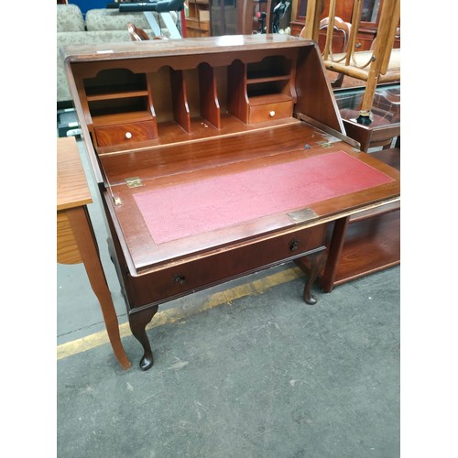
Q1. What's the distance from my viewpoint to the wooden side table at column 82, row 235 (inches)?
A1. 46.4

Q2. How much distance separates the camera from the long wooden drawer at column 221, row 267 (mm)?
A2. 1377

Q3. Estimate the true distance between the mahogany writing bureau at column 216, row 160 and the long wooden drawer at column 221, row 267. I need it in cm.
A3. 30.4

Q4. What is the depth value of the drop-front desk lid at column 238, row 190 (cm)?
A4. 125.5

